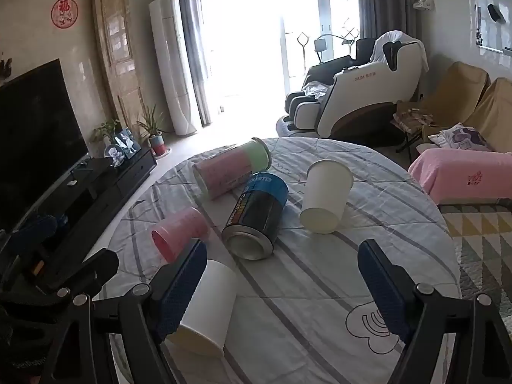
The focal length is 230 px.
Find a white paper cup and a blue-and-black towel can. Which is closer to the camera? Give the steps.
White paper cup: pixel (328, 186), depth ≈ 30.6 cm
Blue-and-black towel can: pixel (250, 230), depth ≈ 25.2 cm
Compare the depths: 25.2 < 30.6
Closer to the camera: blue-and-black towel can
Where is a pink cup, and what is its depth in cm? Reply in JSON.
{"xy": [175, 230], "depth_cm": 25.7}
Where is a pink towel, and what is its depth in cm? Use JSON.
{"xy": [450, 174], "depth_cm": 68.4}
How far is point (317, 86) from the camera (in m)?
2.023
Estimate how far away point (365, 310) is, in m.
0.206
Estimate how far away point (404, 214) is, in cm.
31.3
